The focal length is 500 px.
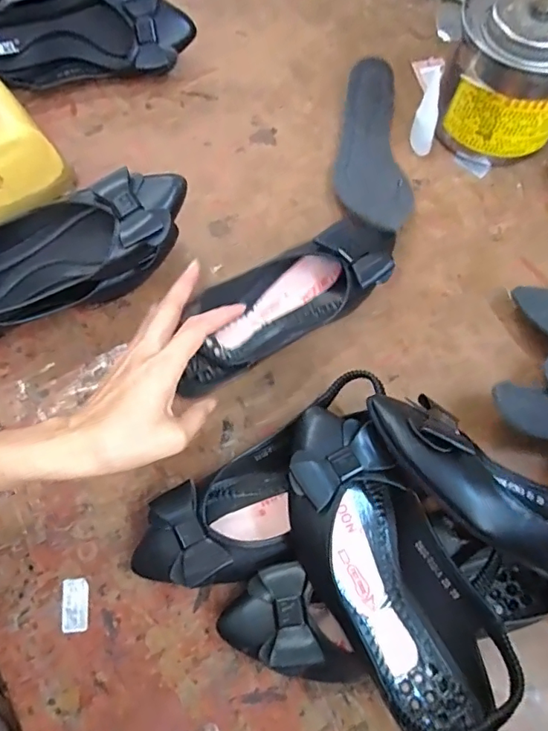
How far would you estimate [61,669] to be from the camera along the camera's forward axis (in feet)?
1.19

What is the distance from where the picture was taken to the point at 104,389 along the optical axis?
33.8 cm

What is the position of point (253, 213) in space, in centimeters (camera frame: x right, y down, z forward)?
(-2.2, -16.0, 54.4)

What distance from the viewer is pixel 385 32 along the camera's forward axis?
0.66 metres

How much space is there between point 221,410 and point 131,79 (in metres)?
0.42

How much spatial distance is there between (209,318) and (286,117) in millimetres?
357

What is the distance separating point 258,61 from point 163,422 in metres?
0.51

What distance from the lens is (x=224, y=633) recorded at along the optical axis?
351 mm

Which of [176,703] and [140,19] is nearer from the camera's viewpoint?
[176,703]

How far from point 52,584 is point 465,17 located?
63.4 centimetres

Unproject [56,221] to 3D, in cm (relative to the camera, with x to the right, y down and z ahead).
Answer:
(-20.2, -13.2, 46.9)

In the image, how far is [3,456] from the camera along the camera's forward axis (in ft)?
1.04

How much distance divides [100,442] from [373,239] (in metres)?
0.31

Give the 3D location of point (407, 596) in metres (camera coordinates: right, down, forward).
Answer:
(0.099, 0.171, 0.356)

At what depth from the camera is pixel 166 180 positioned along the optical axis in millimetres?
453

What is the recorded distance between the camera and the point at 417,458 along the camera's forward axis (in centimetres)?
35.7

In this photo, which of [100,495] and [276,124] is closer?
[100,495]

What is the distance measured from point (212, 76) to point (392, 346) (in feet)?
1.32

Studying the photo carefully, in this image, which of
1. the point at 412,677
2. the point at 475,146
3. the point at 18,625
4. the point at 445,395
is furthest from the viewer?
the point at 475,146

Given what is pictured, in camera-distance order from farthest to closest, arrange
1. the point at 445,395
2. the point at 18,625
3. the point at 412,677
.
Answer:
the point at 445,395 > the point at 18,625 > the point at 412,677

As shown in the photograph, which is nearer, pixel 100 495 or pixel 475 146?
pixel 100 495

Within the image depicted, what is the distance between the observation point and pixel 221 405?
0.45 metres

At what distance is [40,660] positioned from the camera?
0.36 metres
